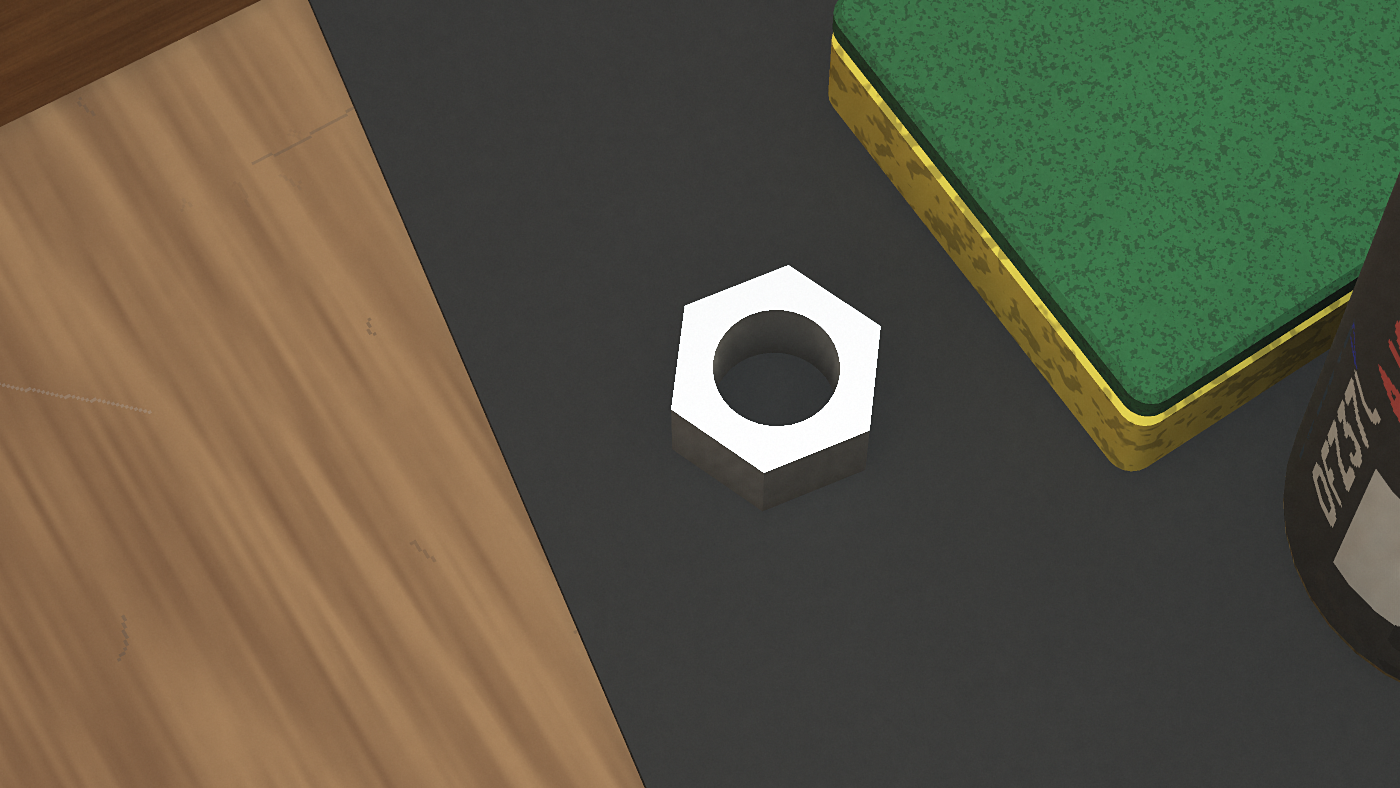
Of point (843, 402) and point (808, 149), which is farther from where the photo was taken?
point (808, 149)

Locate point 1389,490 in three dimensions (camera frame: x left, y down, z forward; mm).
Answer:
(-80, 11, 410)

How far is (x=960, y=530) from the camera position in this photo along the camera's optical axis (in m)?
0.461

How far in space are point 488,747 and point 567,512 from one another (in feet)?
0.108

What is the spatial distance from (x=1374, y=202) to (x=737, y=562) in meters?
0.094

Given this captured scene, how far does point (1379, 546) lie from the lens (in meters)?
0.422

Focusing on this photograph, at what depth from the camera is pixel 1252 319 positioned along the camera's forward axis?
446 millimetres

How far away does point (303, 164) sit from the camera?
486 millimetres

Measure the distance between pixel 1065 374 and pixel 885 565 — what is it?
0.034 meters

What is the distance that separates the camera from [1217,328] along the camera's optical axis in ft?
1.460

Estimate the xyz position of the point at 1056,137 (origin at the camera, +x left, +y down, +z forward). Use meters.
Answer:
(-0.046, -0.033, 0.456)

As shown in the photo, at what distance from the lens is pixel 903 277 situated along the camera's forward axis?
1.561ft

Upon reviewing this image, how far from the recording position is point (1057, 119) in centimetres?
45.7

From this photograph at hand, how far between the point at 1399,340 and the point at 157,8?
0.184 m

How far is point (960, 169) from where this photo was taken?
17.89 inches
